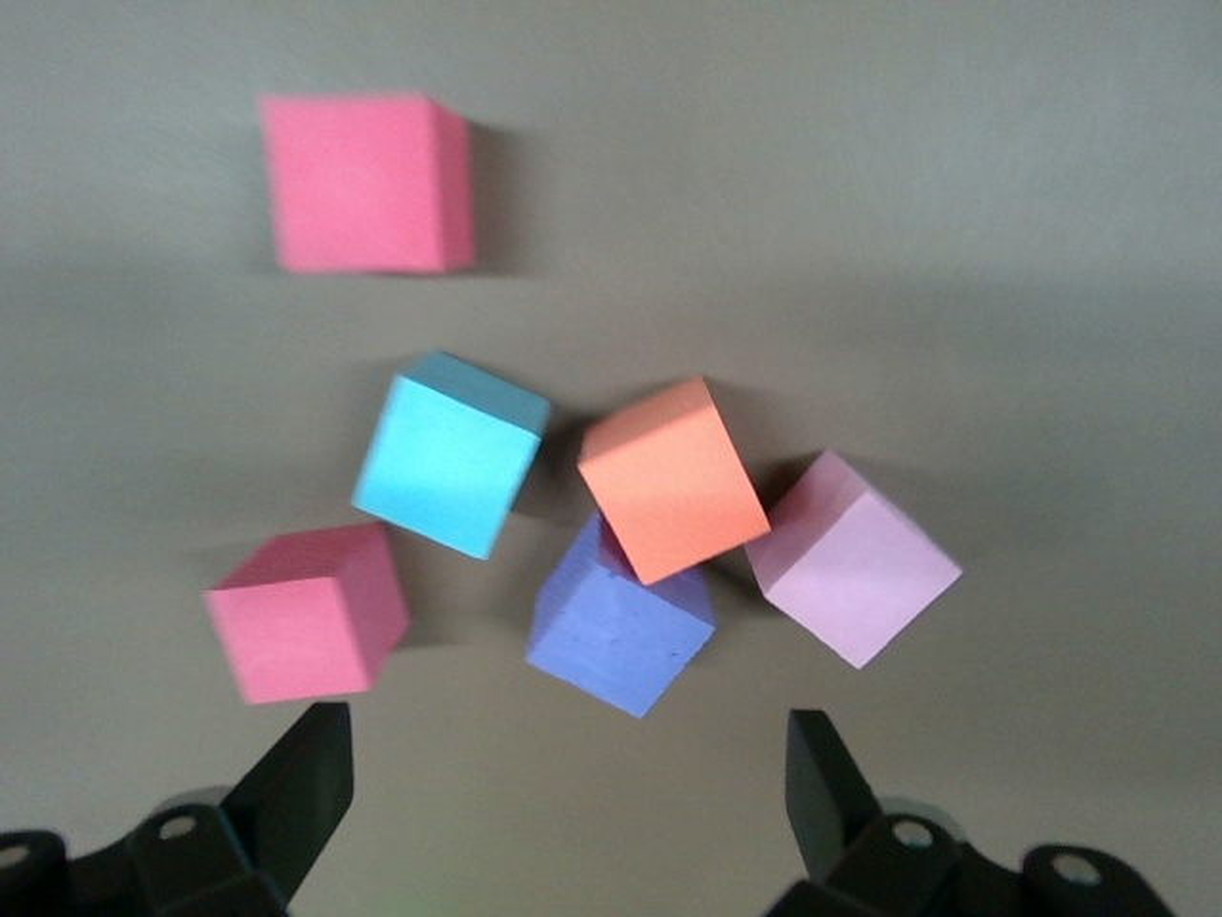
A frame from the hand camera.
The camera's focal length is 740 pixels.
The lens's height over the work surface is 0.341 m.
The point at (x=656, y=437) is 0.062 m above the work surface.
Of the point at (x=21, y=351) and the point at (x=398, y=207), the point at (x=21, y=351) is lower.
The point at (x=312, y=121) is 0.062 m above the work surface.
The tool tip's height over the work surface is 0.205 m.
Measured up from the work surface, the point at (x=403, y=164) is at 0.061 m.
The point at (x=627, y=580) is 0.060 m above the work surface.
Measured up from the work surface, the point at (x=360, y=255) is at 0.060 m.
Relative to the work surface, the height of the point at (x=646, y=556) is 0.061 m.
